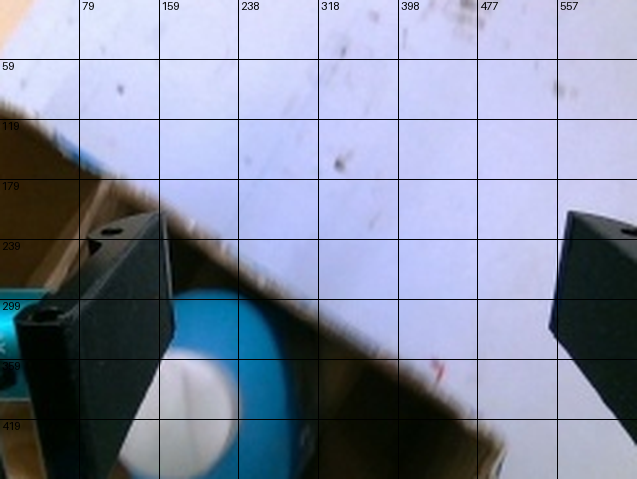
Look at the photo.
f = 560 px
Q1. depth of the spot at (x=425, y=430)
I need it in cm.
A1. It's roughly 31.0 cm from the lens.

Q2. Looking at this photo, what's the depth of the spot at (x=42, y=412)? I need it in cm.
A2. It's roughly 7.3 cm from the lens.

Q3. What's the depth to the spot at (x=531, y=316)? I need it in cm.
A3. Close to 32.5 cm.

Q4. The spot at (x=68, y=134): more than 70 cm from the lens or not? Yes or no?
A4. No

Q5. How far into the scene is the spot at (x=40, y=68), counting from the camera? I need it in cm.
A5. Roughly 37.3 cm from the viewpoint.

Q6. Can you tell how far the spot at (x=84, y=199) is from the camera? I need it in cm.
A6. 35.6 cm from the camera.

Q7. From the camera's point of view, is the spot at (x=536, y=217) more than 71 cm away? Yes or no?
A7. No

